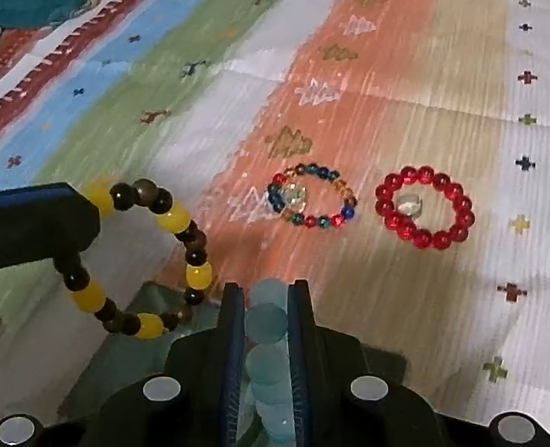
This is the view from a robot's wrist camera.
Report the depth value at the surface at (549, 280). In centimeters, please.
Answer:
26.8
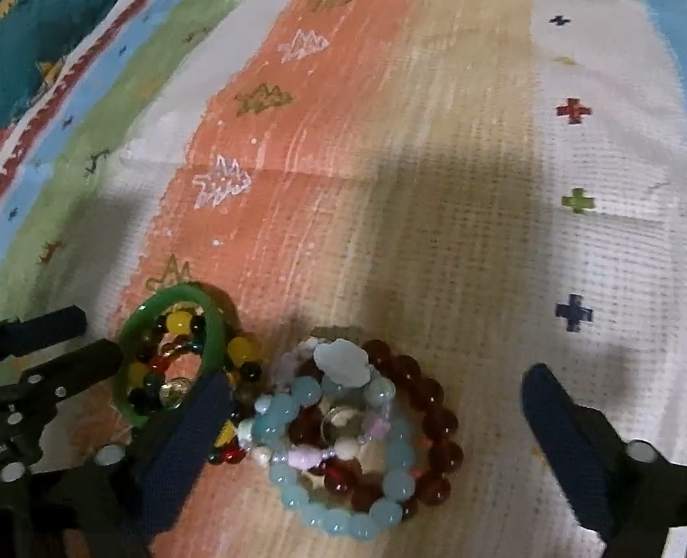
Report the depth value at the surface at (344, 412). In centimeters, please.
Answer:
15.3
